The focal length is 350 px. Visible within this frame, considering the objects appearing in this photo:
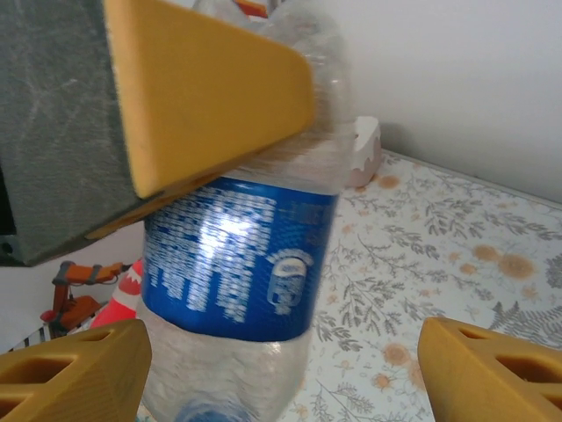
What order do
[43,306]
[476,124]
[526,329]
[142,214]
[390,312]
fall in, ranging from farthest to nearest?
[43,306], [476,124], [390,312], [526,329], [142,214]

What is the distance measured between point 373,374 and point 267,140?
0.428 metres

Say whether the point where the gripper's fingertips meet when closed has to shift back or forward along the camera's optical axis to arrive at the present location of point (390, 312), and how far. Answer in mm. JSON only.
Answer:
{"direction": "forward", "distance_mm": 380}

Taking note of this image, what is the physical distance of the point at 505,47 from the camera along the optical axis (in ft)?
1.566

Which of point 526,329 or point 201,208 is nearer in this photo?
point 201,208

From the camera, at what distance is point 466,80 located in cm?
55.1

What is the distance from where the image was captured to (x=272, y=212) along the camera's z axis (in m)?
0.082

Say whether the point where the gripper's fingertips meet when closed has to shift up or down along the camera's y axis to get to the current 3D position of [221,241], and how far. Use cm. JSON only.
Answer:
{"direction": "up", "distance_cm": 2.7}

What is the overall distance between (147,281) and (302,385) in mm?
407

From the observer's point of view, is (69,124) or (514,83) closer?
(69,124)

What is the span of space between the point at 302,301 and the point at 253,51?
63 mm

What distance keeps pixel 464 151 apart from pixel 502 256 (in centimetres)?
23.7

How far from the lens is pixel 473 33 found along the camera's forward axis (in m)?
0.499

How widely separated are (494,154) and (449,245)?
0.664 ft

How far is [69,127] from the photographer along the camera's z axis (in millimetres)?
63

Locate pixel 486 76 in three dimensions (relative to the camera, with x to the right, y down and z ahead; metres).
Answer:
(0.312, -0.204, 0.522)

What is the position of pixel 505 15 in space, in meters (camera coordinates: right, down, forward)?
(0.296, -0.257, 0.453)

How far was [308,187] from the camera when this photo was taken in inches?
3.35

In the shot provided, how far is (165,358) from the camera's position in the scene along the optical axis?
0.097 meters

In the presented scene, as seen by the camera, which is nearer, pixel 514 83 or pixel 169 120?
pixel 169 120

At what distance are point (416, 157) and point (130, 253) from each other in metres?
0.647

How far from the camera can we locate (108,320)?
1.816 ft

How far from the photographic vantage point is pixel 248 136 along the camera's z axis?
0.068m

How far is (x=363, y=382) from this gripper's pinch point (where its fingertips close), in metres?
0.383

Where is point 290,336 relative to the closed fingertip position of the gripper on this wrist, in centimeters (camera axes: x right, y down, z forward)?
(0.2, 0.0, 0.2)

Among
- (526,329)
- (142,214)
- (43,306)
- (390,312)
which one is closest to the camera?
(142,214)

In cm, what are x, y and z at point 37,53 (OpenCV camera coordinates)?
(-4.4, -2.8, 6.1)
